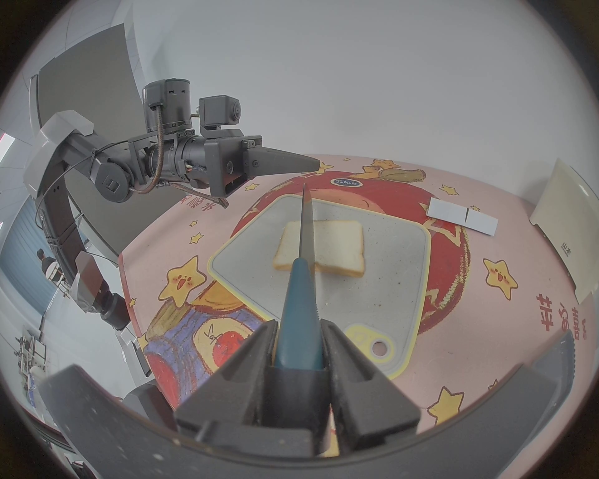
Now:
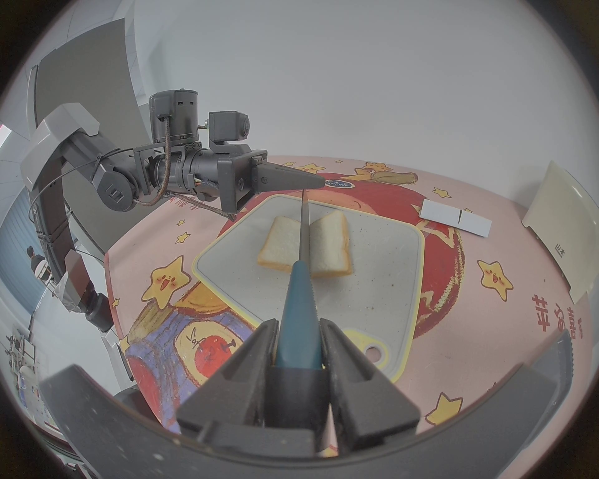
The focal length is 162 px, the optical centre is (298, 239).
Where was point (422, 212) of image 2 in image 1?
[429, 211]
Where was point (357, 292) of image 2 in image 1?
[365, 290]
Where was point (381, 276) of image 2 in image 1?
[388, 275]
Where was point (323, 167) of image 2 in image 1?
[331, 165]
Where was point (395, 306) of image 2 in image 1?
[401, 303]
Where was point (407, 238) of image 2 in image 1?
[414, 237]
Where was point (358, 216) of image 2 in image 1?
[366, 216]
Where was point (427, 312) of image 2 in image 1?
[432, 310]
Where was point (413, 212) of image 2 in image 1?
[421, 211]
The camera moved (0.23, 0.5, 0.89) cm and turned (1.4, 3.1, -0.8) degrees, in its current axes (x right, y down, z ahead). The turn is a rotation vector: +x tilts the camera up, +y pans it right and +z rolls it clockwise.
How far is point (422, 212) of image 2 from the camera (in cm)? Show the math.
Match in image 1: (429, 211)
Lens distortion: too large to triangulate
Depth by eye ≈ 20.1 cm
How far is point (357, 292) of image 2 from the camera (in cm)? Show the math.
Match in image 1: (365, 290)
Lens distortion: small
Corrected for the turn = (365, 290) rotated by (-1.4, -3.1, 0.8) degrees = (355, 294)
Shift in x = 355 − 357 = -2 px, too small to triangulate
Depth by eye ≈ 14.4 cm
